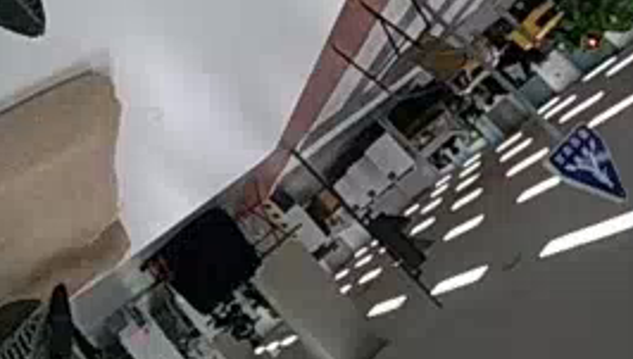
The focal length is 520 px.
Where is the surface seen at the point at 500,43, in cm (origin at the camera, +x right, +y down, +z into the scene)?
(283.6, -212.1, 838.2)

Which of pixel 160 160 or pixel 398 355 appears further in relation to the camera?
pixel 398 355

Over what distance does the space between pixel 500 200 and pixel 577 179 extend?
4875mm

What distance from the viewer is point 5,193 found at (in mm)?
374

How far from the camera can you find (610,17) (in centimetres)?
874.3

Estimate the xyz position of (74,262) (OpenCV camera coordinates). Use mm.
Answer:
(-290, 101, 589)

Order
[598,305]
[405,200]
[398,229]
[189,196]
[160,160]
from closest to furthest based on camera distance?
[160,160]
[189,196]
[598,305]
[398,229]
[405,200]

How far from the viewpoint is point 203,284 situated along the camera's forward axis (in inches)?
180.45

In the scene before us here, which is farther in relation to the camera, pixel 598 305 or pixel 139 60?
pixel 598 305

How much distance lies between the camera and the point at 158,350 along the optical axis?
24.067 ft

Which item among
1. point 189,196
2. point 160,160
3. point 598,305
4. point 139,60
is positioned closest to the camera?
point 139,60

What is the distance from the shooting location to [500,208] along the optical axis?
25.847ft

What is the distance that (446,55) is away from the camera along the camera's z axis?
3.809 metres

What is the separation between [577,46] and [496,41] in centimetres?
158.3

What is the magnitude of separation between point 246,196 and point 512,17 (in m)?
5.100

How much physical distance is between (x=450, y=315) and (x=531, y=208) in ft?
6.310

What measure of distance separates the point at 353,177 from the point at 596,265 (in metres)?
4.758

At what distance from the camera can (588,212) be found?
5.689 meters

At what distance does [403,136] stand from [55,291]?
867.5 cm

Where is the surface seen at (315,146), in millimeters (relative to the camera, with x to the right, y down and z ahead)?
(-35, -422, 6552)

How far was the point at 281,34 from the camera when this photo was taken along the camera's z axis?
1.953 ft

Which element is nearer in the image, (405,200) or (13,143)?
(13,143)

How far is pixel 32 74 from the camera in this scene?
32.3 centimetres
